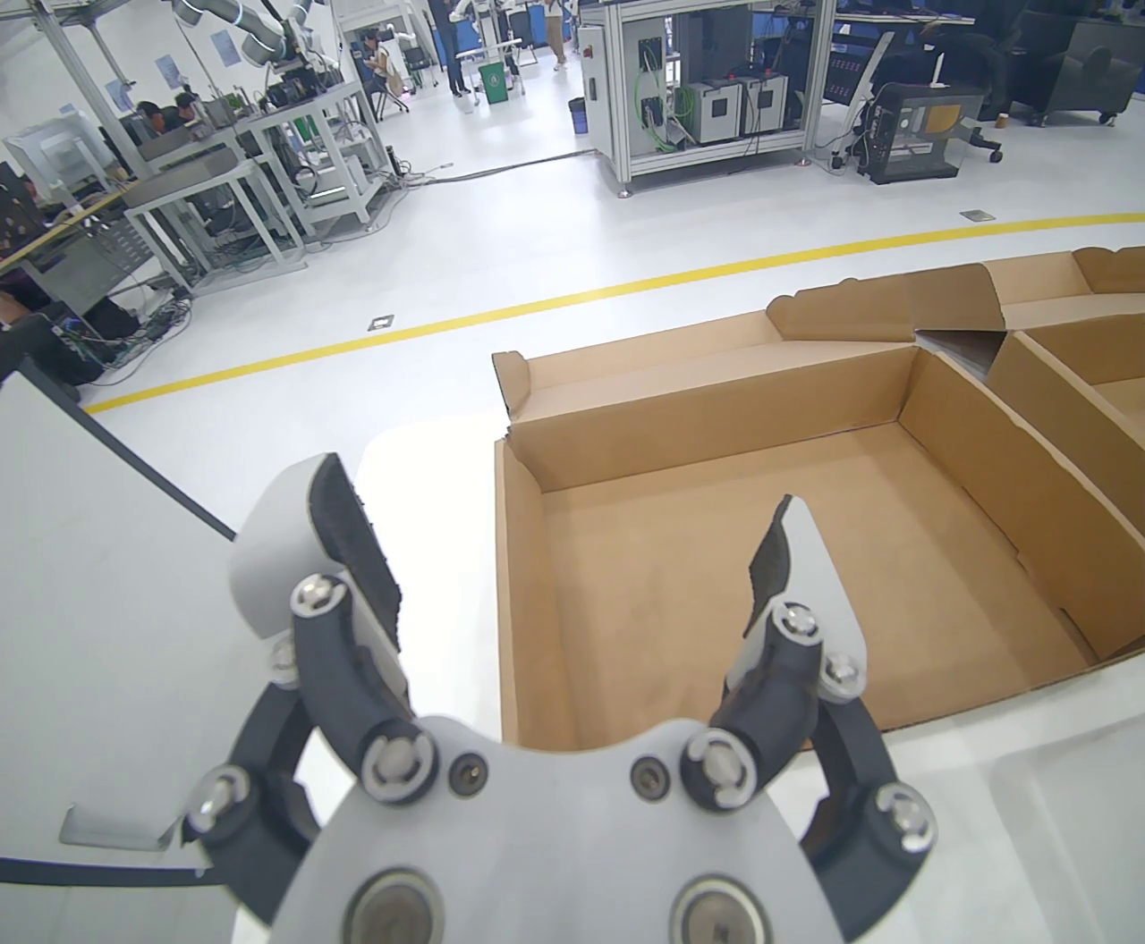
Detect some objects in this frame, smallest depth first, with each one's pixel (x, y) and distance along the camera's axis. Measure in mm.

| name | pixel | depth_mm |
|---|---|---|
| open cardboard box | [640, 481] | 339 |
| white metal workbench | [611, 17] | 2039 |
| dark blue trash bin | [577, 108] | 3696 |
| green trash bin | [493, 76] | 5008 |
| black office chair | [417, 61] | 5478 |

